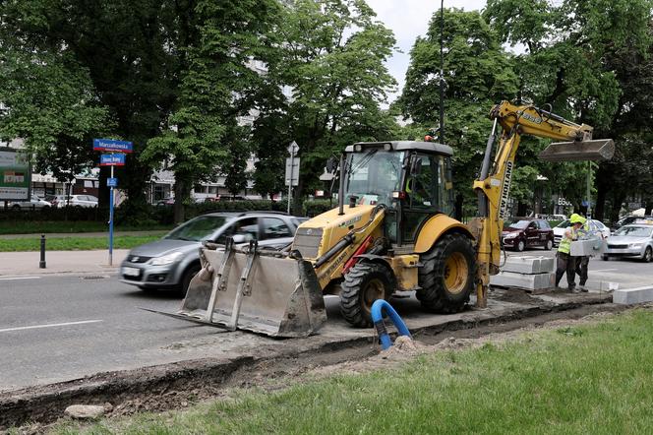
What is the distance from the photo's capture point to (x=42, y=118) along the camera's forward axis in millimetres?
24188

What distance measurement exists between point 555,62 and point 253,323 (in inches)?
1255

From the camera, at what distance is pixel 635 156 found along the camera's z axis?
1761 inches

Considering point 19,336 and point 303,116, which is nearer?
point 19,336

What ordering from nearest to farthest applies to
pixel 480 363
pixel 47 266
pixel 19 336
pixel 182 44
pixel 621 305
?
pixel 480 363, pixel 19 336, pixel 621 305, pixel 47 266, pixel 182 44

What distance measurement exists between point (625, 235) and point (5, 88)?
28.0m

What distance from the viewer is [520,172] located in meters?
32.9

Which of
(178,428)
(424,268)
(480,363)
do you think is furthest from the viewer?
(424,268)

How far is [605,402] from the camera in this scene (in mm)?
5027

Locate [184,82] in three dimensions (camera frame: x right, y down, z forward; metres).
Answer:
(-6.52, -6.20, 27.17)

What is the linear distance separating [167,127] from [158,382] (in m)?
23.9

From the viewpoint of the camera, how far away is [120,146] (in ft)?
58.3

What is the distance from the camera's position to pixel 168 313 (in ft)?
28.1

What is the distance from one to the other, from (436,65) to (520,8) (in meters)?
6.03

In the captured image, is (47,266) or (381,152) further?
(47,266)

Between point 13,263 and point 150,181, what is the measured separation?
17.2m

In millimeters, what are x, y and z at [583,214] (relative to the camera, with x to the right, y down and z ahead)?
(21447, -287, 49406)

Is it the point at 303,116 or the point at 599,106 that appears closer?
the point at 303,116

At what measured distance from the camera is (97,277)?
15.1 m

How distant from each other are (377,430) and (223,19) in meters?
26.4

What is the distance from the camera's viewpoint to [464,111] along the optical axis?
107 ft

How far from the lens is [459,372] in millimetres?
6039

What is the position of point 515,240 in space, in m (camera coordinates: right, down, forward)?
(9.29, 1.13, 29.08)
